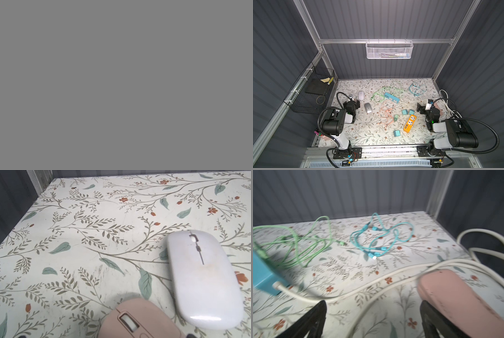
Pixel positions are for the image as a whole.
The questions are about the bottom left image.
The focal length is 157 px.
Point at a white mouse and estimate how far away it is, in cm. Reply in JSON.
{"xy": [203, 278], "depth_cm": 14.9}
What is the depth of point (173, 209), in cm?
25.3
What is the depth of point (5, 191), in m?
0.346
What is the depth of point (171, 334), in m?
0.115
